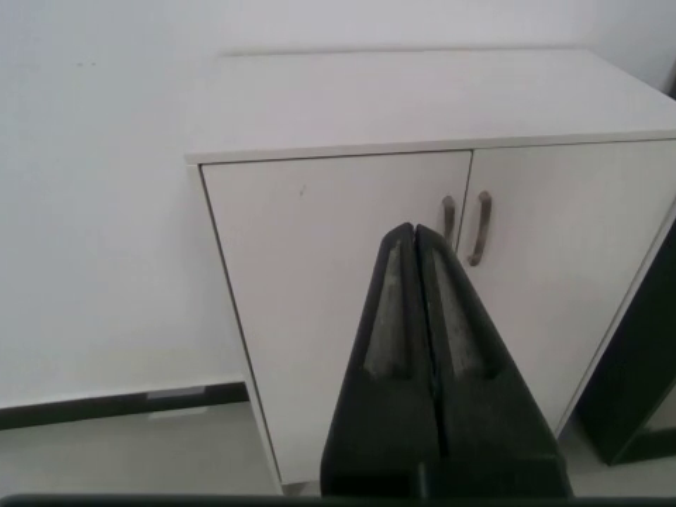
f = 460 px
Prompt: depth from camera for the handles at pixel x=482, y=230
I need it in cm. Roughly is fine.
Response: 48 cm.

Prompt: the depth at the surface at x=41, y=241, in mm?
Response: 736 mm.

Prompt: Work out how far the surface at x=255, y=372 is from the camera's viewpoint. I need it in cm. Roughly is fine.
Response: 60 cm.

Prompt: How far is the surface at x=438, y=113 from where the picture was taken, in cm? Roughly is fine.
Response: 46 cm.

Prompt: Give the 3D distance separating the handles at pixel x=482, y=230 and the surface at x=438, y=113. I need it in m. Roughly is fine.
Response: 0.13 m.

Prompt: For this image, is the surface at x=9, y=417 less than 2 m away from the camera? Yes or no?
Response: Yes.

